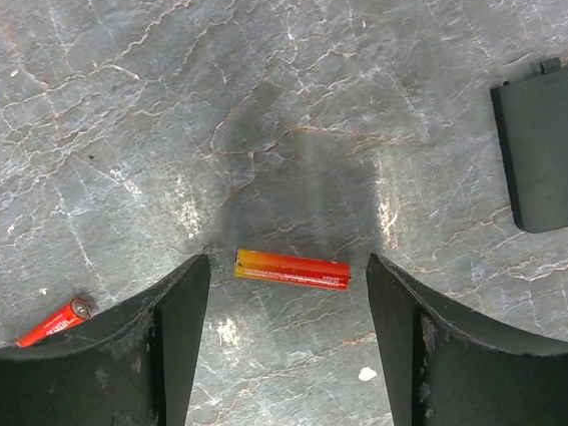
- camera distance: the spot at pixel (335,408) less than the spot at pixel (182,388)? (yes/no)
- No
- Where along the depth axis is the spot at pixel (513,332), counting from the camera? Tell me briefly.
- Close to 78 mm.
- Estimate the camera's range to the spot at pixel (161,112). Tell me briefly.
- 144 mm or so.
